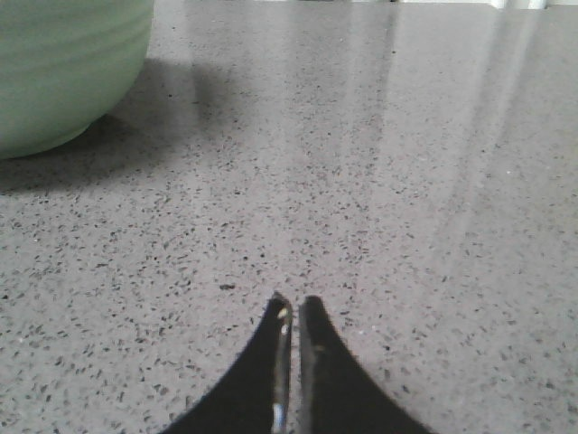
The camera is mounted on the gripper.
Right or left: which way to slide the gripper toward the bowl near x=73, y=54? Left
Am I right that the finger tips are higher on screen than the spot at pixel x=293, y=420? Yes
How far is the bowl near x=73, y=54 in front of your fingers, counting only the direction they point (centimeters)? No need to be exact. 12 cm
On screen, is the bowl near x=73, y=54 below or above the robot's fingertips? Above
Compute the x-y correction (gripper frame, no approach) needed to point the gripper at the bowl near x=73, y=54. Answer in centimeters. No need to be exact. Left by 10 cm / up by 6 cm
